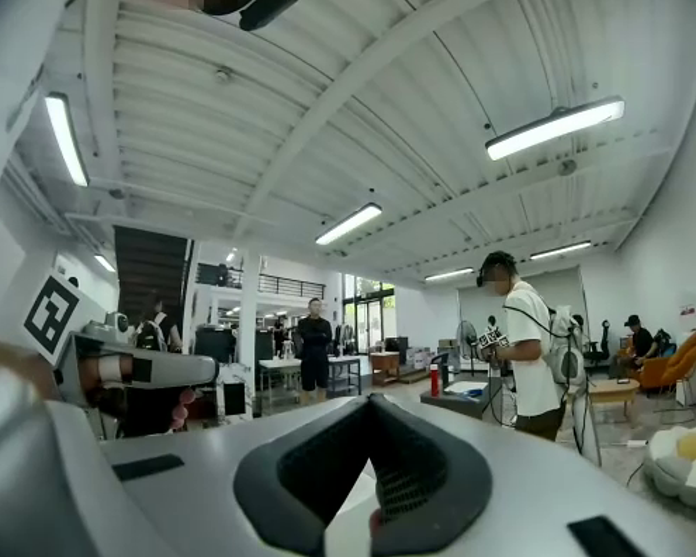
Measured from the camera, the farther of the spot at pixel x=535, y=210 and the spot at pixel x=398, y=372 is the spot at pixel x=398, y=372.
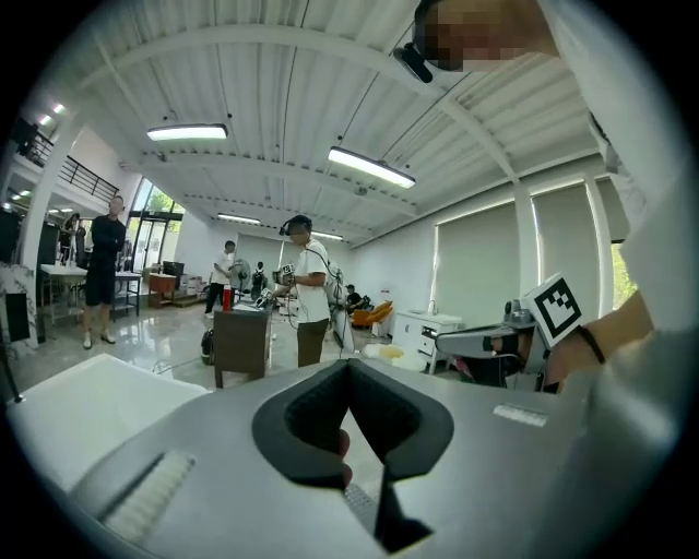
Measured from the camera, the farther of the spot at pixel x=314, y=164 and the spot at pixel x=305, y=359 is the spot at pixel x=314, y=164.
